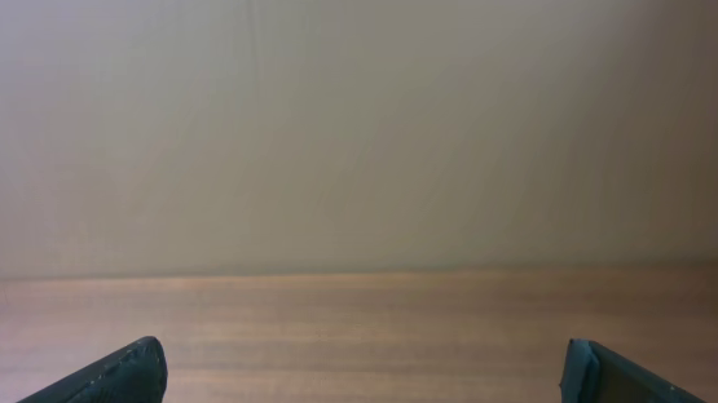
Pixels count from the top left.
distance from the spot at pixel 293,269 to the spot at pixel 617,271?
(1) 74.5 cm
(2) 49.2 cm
2
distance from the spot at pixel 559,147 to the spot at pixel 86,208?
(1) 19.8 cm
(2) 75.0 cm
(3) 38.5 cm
2
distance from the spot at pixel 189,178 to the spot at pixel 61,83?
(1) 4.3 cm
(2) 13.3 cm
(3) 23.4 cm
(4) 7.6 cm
3
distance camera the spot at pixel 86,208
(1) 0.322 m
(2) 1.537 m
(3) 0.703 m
3
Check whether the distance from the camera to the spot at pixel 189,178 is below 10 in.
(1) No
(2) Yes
1
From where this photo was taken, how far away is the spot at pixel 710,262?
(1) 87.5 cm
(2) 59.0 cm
2
